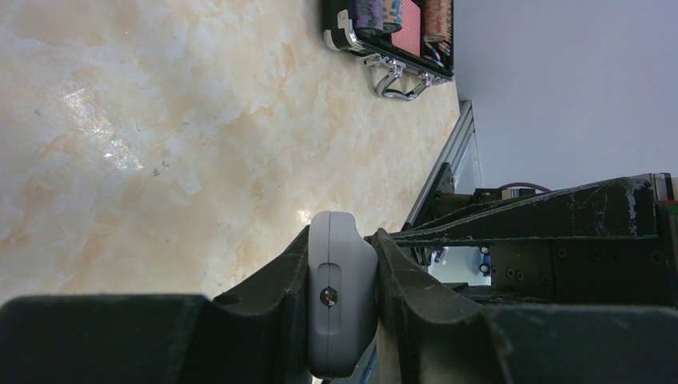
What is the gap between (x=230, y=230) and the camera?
24.3 centimetres

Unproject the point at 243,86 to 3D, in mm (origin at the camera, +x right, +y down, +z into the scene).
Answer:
(-72, -75, 245)

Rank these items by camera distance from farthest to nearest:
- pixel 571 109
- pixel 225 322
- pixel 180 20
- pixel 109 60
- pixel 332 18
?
pixel 571 109 > pixel 332 18 > pixel 180 20 > pixel 109 60 > pixel 225 322

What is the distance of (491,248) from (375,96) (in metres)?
0.252

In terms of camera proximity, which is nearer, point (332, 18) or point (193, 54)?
point (193, 54)

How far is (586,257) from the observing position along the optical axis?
0.473ft

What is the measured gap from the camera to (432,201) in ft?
1.815

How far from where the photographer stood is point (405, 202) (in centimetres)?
49.6

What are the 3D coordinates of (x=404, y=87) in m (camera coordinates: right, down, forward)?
(0.081, -0.141, 0.466)

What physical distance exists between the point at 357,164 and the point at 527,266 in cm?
22.9

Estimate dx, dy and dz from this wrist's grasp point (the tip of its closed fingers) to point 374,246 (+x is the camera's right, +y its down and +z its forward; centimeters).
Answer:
(1.1, 0.0, -2.8)

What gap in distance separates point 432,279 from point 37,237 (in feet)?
0.567

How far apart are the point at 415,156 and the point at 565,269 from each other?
0.370m

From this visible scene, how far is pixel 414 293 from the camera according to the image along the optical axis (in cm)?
8.0

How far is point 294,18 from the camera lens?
0.285m

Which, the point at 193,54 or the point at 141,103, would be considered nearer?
the point at 141,103

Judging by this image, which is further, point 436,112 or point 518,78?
point 518,78

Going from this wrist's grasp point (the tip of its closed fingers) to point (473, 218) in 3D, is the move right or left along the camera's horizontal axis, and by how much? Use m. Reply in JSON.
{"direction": "right", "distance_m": 0.060}

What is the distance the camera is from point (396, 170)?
18.22 inches

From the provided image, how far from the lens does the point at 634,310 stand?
3.3cm

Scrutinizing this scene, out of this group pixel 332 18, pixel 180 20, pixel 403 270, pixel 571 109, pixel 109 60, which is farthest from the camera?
pixel 571 109

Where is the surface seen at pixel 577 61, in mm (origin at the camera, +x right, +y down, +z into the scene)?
(413, -232, 606)

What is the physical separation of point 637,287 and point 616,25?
0.621 m

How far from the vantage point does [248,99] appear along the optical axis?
0.250m

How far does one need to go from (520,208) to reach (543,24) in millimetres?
600

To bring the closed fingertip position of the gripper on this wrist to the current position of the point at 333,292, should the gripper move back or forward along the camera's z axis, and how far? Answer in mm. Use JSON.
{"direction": "back", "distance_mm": 53}

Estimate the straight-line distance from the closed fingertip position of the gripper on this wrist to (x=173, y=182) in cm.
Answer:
12.0
